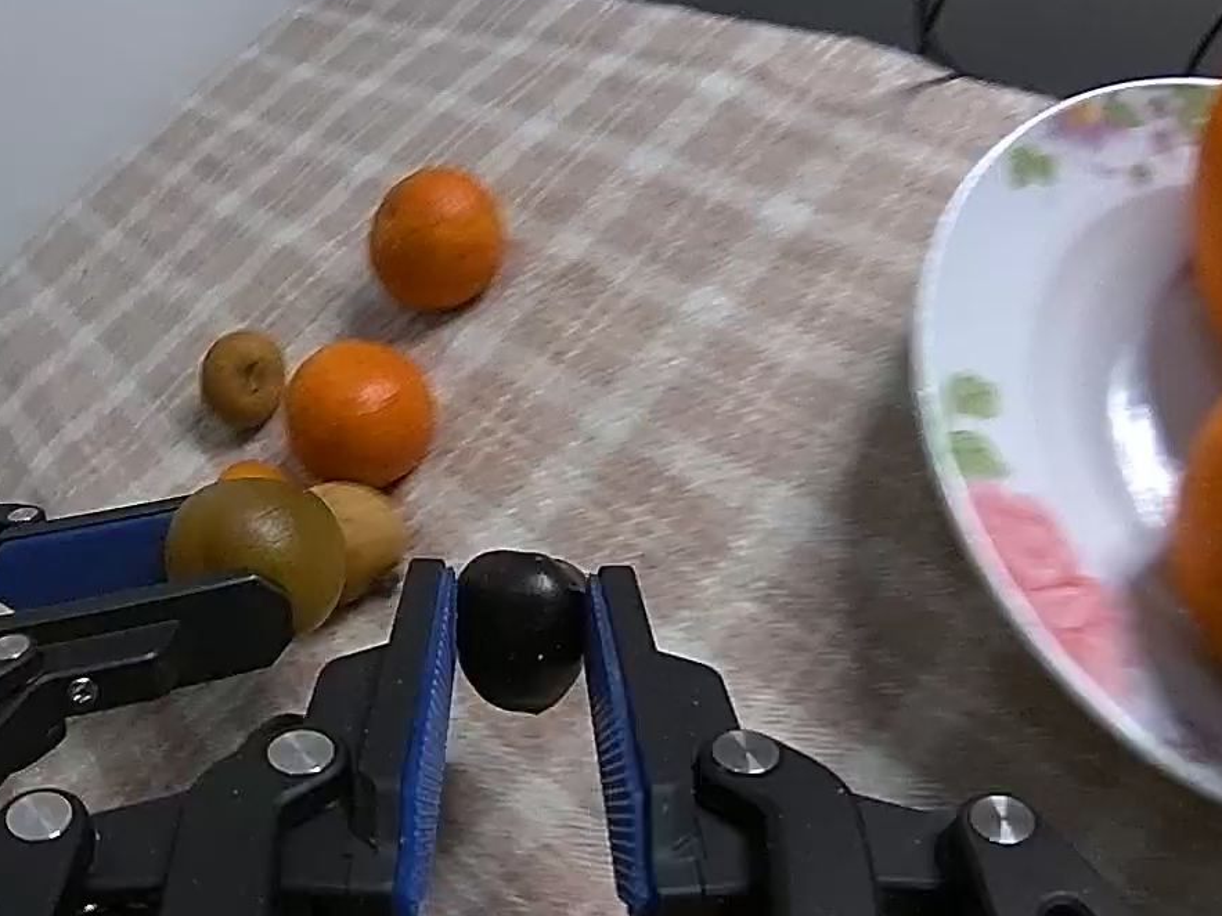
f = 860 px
the smaller orange seen at 436,227 vs the flowered white plate closest:
flowered white plate
width across the smaller orange seen at 436,227 (cm):
4
